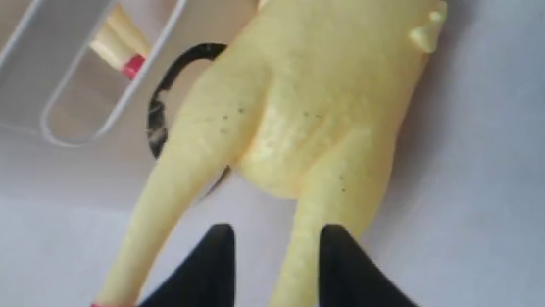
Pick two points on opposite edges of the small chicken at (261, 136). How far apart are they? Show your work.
Actual size ≈ 8.4 cm
Edge pixels: (186, 100), (384, 195)
Apparent size = √((384 - 186)² + (195 - 100)²) = 220 px
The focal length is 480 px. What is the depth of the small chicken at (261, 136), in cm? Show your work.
Distance from the camera = focal length × actual size / apparent size = 480 × 8.4 / 220 = 18.3 cm
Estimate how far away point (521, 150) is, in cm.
19.8
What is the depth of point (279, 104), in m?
0.178
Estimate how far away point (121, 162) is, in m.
0.210
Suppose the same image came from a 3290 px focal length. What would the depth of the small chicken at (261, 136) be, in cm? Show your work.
Distance from the camera = focal length × actual size / apparent size = 3290 × 8.4 / 220 = 125.6 cm
